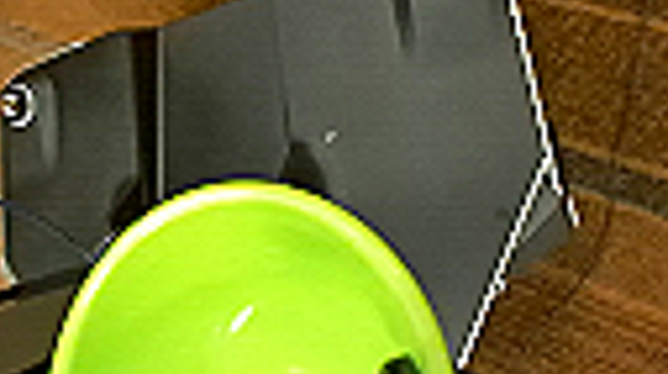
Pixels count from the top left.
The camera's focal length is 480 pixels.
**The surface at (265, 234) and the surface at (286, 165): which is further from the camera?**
The surface at (286, 165)

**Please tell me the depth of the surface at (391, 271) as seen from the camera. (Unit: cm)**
15 centimetres

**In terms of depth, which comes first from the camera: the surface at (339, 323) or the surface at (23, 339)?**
The surface at (339, 323)

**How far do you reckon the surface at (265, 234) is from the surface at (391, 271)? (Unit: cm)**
4 centimetres

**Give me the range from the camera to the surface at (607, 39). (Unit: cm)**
61 centimetres

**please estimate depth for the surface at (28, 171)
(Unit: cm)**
60 centimetres

